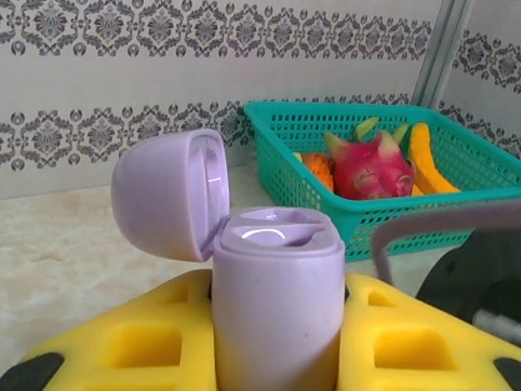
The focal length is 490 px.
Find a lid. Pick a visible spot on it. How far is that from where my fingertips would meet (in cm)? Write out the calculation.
Where the fingertips would meet: pixel (278, 303), depth ≈ 9.4 cm
Lid: pixel (170, 188), depth ≈ 7.6 cm
Forward = object depth - fingertip depth = 7.6 - 9.4 = -1.8 cm
Right of the fingertips ≈ -1.7 cm
Down from the fingertips ≈ -2.4 cm
Straight-line distance = √(forward² + right² + down²) = √((-1.8)² + (-1.7)² + (-2.4)²) = 3.4 cm
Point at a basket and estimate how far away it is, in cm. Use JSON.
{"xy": [484, 170], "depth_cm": 70.3}
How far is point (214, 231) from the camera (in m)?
0.086
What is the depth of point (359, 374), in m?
0.064
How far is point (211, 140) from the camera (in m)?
0.092
